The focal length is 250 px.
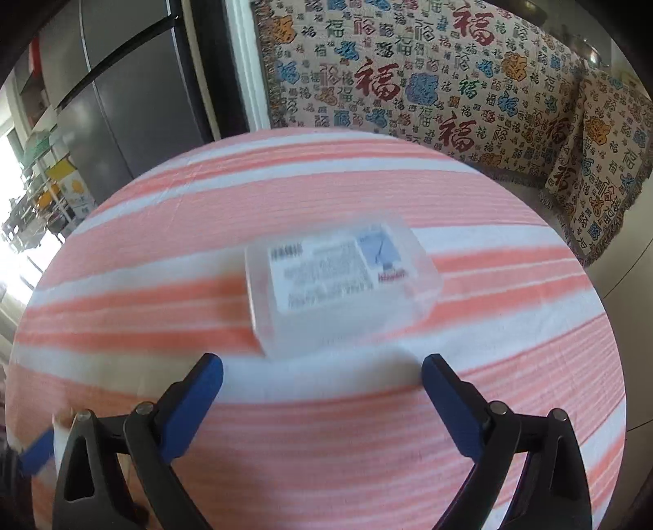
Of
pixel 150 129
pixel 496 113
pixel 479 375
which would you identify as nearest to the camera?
pixel 479 375

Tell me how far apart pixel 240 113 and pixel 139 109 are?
379mm

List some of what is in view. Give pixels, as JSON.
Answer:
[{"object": "patterned cover", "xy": [448, 81]}, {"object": "clear plastic box", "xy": [340, 280]}]

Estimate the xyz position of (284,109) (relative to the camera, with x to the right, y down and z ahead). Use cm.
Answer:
(-10.5, -49.0, 58.4)

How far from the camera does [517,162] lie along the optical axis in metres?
0.563

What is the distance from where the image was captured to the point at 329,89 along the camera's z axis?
20.45 inches

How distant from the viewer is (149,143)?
61.5cm

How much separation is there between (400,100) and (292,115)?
1.002 ft

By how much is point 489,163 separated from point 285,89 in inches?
25.85

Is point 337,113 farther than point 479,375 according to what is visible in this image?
Yes

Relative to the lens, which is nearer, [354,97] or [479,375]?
[479,375]

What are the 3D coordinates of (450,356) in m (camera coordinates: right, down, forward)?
(0.083, 0.048, 0.142)

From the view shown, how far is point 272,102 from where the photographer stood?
56.4 centimetres

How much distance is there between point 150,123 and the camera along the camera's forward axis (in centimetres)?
54.8

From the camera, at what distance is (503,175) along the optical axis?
2.064 feet

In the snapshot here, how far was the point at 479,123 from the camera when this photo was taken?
50.4 centimetres

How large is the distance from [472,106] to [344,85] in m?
0.360

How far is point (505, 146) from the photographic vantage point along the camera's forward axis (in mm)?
536
